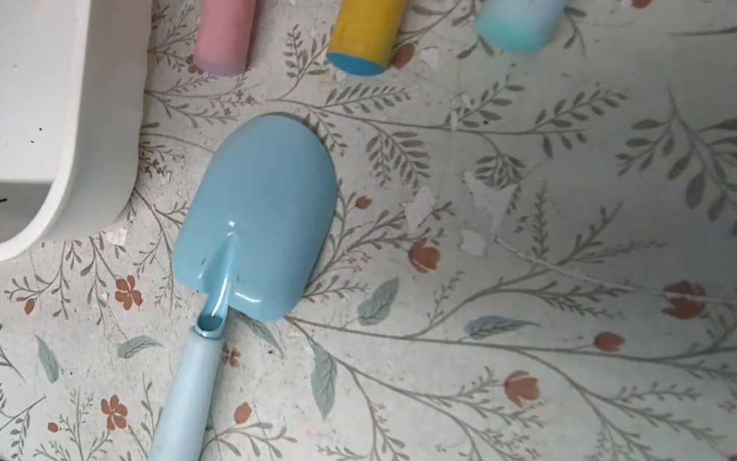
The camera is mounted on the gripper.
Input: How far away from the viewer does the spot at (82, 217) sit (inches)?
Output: Looks like 8.1 inches.
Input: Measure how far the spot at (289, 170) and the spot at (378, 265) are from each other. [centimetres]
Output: approx 5.6 centimetres
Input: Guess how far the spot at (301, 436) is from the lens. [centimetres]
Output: Roughly 23.0 centimetres.
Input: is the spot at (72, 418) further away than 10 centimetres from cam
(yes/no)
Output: yes
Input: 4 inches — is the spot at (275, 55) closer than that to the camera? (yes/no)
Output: no
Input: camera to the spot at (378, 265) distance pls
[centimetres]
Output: About 22.8 centimetres.
